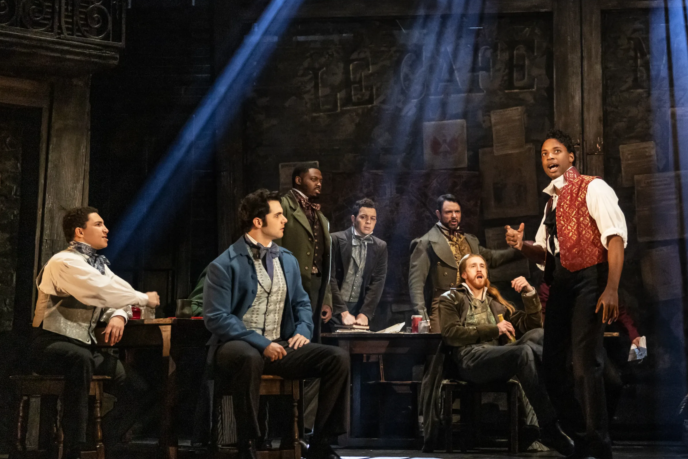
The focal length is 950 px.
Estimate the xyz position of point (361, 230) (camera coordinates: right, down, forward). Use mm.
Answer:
(138, 7, 7551)

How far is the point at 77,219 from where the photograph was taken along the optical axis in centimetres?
552

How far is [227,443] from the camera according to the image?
18.1 feet

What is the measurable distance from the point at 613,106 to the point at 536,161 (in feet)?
2.55

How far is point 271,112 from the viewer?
8.37 metres

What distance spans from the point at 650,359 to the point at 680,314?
44 centimetres

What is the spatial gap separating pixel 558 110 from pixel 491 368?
2865 millimetres

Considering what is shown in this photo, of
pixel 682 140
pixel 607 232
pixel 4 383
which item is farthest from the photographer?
pixel 682 140

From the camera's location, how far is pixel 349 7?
8.27 m

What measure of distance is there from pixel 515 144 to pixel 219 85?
8.59 feet

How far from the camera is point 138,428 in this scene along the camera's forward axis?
6306mm

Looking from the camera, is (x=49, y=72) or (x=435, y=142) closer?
(x=49, y=72)

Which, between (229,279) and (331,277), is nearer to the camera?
(229,279)

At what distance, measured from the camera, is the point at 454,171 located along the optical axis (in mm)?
8149

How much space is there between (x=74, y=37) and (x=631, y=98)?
4499mm

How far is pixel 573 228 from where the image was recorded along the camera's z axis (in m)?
4.89

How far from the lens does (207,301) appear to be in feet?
16.4

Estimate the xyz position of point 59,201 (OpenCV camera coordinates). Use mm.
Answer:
(-2023, -201, 6735)

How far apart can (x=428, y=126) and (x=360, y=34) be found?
3.37 feet

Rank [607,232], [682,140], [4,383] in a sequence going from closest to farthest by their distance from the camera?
[607,232] → [4,383] → [682,140]

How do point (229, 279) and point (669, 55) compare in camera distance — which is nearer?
point (229, 279)

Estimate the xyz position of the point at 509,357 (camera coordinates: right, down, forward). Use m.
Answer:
(1.03, 0.79, 5.87)

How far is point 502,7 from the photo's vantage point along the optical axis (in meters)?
8.15
